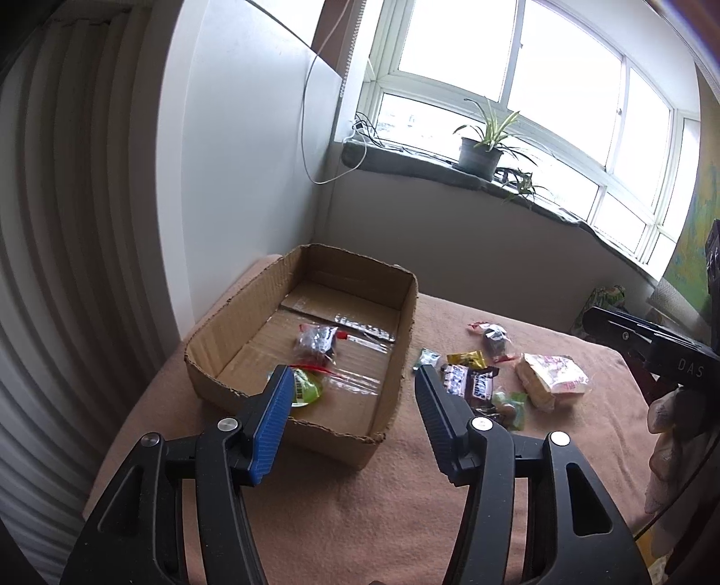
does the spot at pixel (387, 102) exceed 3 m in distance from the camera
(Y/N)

N.

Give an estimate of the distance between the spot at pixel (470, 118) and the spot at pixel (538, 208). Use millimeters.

869 mm.

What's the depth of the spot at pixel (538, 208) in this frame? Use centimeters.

70.6 cm.

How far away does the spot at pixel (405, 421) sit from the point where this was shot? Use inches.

9.6 in.

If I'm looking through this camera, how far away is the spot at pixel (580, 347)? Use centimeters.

41.8 cm.

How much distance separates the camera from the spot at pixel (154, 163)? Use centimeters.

15.7 cm.

